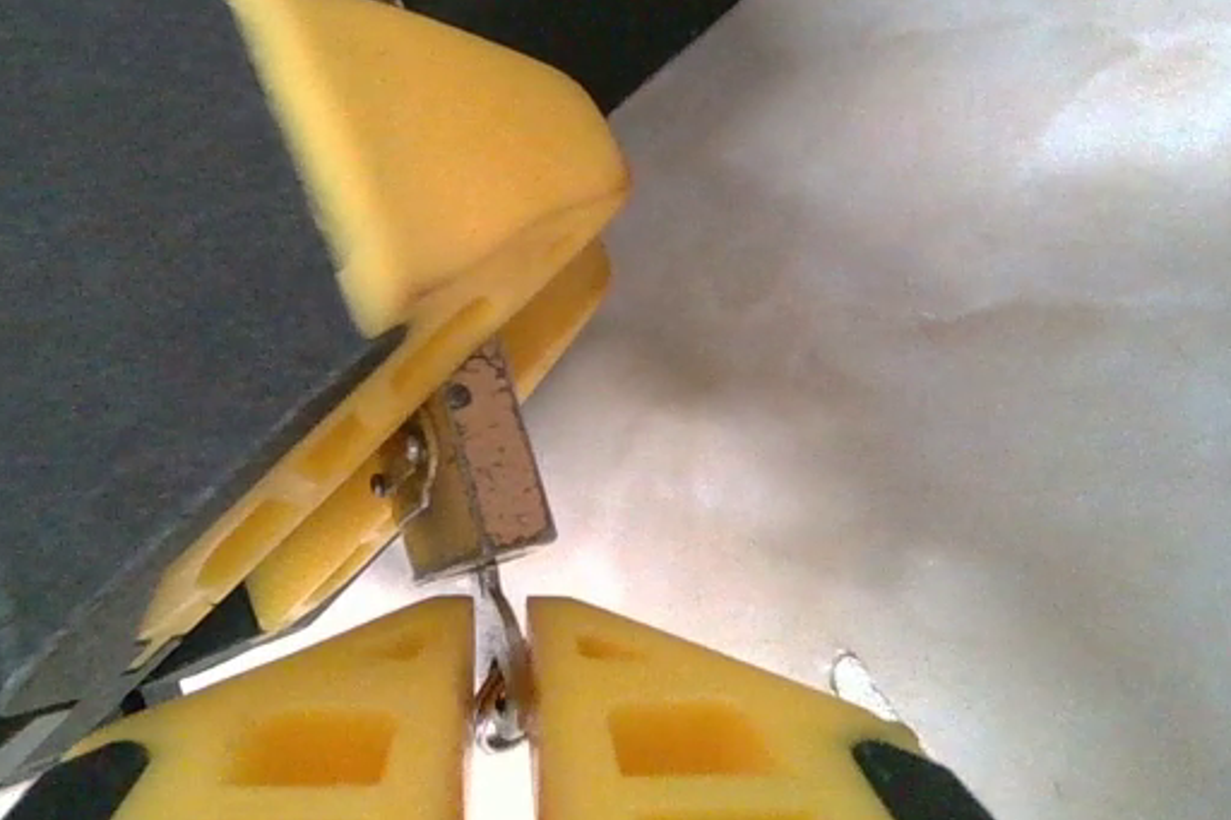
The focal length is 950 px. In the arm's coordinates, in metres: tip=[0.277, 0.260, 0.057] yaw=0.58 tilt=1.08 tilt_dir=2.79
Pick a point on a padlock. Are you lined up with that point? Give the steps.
Padlock: at (477, 474)
Where the gripper would land if lowered straight down: (502, 644)
Offset right in the image ≈ 0.002 m
Offset up in the image ≈ 0.016 m
Image right, in the arm's axes = (cos(yaw), sin(yaw)) = (cos(0.58), sin(0.58)) = (0.836, 0.548)
Image up, in the arm's axes = (-sin(yaw), cos(yaw)) = (-0.548, 0.836)
Move = offset right × image right + offset up × image up = 0.002 × (0.836, 0.548) + 0.016 × (-0.548, 0.836) = (-0.007, 0.014) m
Target = tip + move = (0.277, 0.260) + (-0.007, 0.014) = (0.270, 0.274) m
Distance to move = √((-0.007)² + 0.014²) = 0.016 m
Lined up (within 0.02 m)? 0.016 < 0.02, so yes
